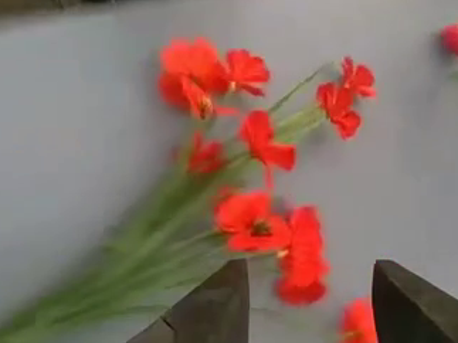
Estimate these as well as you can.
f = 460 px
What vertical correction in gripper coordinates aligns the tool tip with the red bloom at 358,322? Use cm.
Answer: down by 9.0 cm
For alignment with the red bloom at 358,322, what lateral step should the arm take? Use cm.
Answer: right by 3.7 cm
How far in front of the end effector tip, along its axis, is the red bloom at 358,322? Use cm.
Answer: around 11.1 cm
